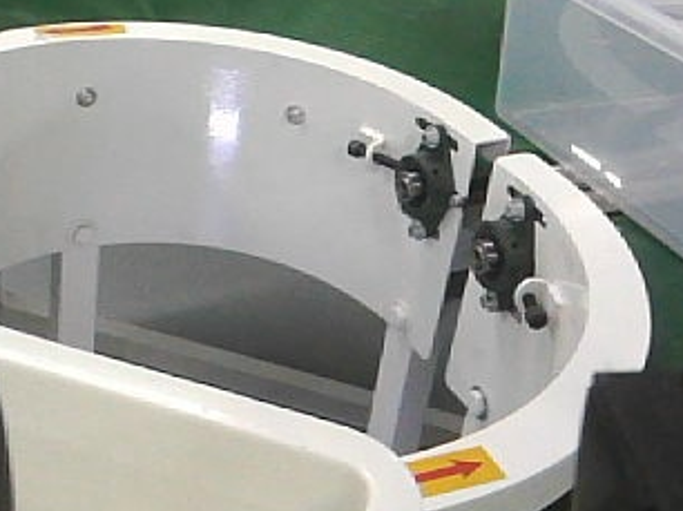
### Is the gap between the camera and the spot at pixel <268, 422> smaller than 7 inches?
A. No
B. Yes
A.

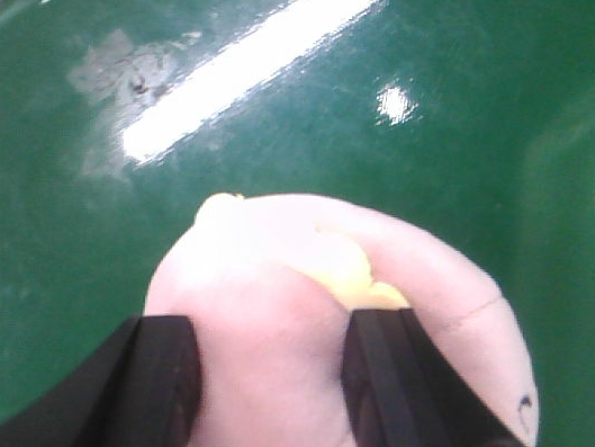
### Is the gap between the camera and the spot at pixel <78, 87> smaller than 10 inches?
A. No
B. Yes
B.

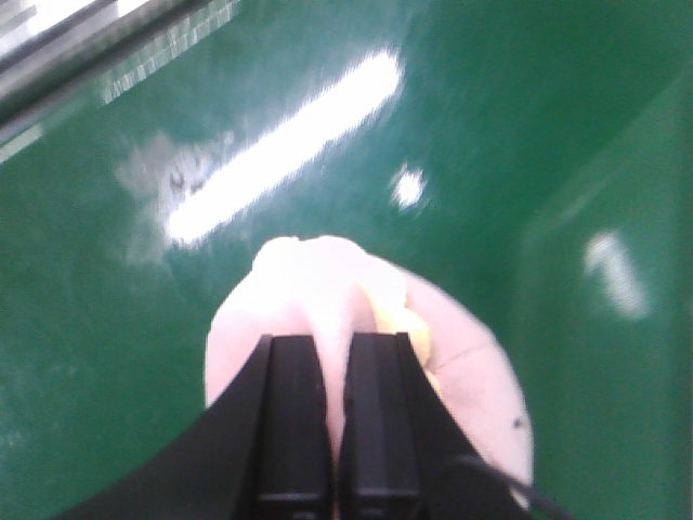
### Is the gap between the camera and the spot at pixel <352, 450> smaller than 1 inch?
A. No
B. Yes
A.

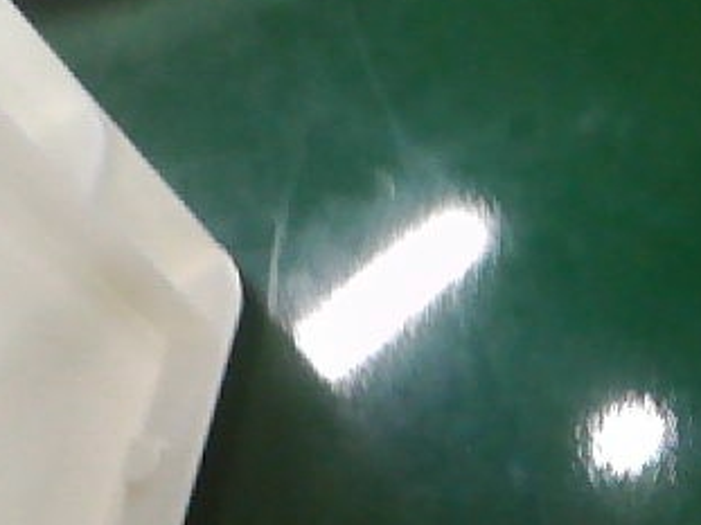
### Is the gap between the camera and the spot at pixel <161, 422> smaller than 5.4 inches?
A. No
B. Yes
A.

